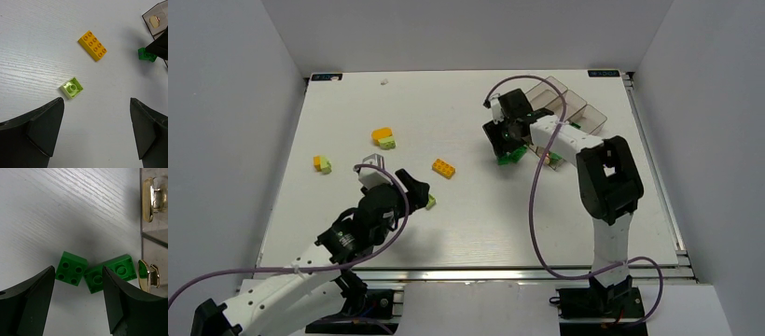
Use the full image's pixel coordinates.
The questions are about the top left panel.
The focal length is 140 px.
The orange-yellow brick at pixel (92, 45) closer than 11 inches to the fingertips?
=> yes
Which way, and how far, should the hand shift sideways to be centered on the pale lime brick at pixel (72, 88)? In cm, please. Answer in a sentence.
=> The left/right gap between the gripper fingers and the pale lime brick at pixel (72, 88) measures 5.3 centimeters to the left.
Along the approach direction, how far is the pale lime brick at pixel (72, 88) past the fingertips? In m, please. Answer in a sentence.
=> Looking down the gripper's axis, the fingertips are behind the pale lime brick at pixel (72, 88) by 0.087 meters.
